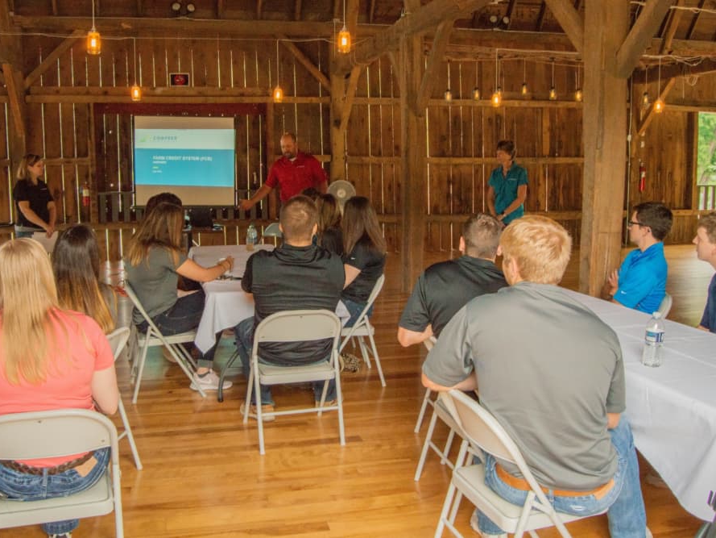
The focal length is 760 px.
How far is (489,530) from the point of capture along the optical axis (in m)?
2.82

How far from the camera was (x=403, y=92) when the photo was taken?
8759mm

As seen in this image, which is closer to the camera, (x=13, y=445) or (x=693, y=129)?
(x=13, y=445)

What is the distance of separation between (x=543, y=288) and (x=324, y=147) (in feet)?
33.1

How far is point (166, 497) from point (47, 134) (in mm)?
9181

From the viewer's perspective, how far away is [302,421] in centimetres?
445

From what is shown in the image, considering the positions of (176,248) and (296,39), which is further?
(296,39)

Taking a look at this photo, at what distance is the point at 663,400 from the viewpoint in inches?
102

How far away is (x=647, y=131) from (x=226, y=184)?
25.1 feet

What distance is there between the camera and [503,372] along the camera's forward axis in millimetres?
2200

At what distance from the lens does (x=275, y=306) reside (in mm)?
3939

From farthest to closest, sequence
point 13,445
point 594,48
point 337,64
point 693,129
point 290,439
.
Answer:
point 693,129 > point 337,64 > point 594,48 > point 290,439 > point 13,445

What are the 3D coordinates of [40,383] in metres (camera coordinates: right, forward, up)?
(-1.01, 2.39, -0.36)

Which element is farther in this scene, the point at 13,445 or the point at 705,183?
the point at 705,183

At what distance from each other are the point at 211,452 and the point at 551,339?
2380 millimetres

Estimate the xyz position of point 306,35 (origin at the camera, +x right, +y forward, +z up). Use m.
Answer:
(-0.79, 11.54, 3.55)

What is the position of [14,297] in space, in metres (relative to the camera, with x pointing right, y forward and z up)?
(-1.07, 2.34, -0.09)

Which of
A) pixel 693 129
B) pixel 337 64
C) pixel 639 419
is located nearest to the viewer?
pixel 639 419

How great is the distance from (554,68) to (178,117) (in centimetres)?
647

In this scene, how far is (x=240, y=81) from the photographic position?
11692 millimetres

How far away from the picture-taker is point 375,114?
12436 millimetres

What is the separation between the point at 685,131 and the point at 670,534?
41.1 ft

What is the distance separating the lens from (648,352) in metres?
2.88
